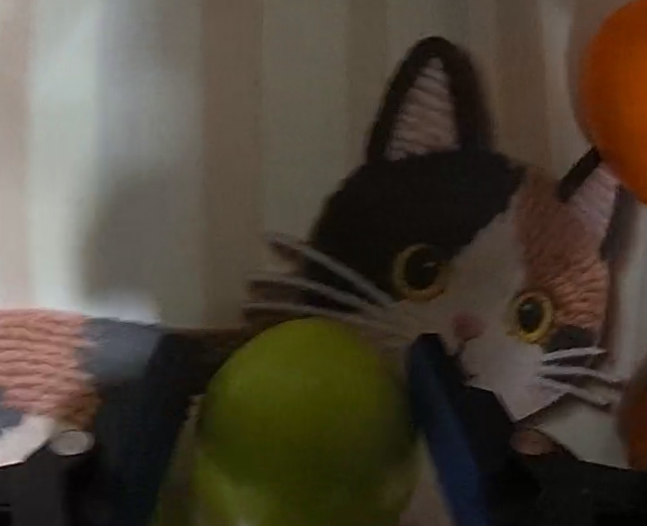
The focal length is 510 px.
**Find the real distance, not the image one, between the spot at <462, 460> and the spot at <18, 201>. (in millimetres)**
Roughly 128 mm

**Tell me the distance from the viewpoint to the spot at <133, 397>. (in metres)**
Roughly 0.09 m

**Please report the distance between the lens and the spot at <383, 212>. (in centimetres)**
Roughly 14 cm

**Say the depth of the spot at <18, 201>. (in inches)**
Roughly 5 in

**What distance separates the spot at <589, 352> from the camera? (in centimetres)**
Roughly 15 cm

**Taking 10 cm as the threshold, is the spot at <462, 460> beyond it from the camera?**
No

